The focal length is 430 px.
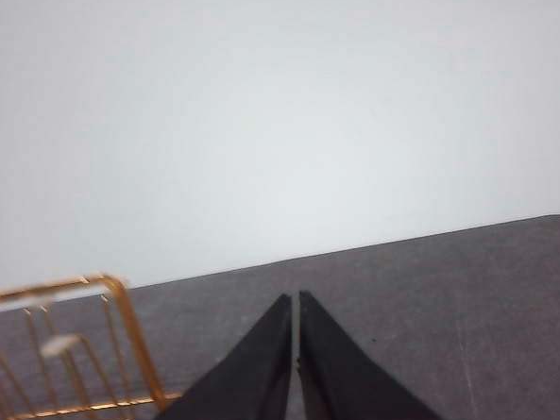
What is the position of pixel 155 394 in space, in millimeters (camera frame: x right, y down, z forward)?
(-112, 166, 392)

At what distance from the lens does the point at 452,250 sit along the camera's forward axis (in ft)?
2.17

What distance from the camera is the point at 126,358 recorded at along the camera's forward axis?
0.57m

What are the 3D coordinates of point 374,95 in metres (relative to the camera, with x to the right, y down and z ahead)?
(0.149, -0.180, 0.668)

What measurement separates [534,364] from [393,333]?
142mm

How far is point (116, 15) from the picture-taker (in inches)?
26.22

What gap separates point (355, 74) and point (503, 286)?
372 mm

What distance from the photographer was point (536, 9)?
609 mm

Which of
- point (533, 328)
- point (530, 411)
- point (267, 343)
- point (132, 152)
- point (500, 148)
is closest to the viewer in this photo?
point (267, 343)

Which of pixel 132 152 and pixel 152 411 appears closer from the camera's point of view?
pixel 152 411

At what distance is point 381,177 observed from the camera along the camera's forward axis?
71.0cm

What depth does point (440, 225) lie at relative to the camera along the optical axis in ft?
2.38

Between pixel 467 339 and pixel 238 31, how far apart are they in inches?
20.86

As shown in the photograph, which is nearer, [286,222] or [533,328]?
[533,328]

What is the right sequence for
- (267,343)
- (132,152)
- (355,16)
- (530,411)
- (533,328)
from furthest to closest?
(132,152) > (355,16) > (533,328) > (530,411) > (267,343)

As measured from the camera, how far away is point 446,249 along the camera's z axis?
26.25 inches

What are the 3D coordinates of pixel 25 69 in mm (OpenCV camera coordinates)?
(-411, -228, 705)

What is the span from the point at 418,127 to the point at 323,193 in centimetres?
18.8

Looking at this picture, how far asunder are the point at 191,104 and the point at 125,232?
0.874 feet

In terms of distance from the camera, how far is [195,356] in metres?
0.54

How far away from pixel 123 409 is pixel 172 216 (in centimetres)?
36.0

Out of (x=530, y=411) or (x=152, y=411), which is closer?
(x=530, y=411)

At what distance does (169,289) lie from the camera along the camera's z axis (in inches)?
30.32
